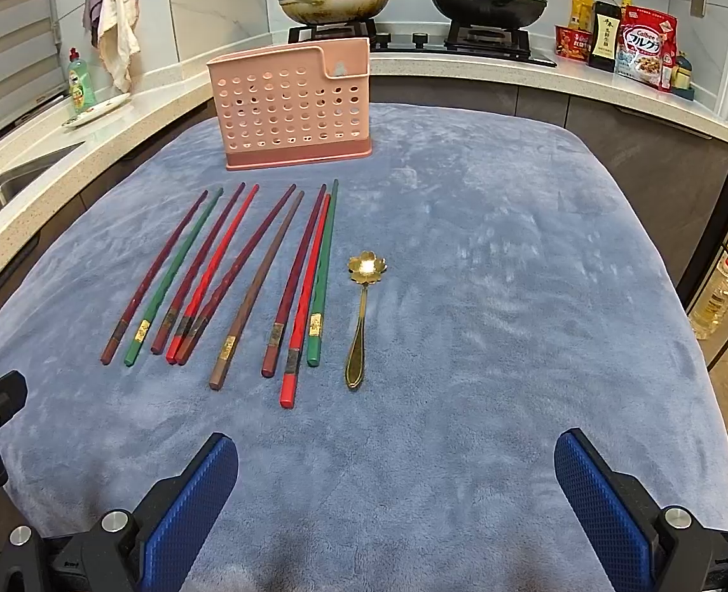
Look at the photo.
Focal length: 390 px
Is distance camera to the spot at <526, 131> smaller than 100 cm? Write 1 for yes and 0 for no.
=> 1
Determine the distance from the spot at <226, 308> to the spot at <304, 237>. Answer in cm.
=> 9.5 cm
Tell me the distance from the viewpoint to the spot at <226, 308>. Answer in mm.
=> 284 mm
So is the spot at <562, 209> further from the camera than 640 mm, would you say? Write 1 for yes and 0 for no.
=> 0
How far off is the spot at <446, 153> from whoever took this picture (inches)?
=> 18.3 in
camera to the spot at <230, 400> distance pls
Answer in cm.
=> 22.5 cm
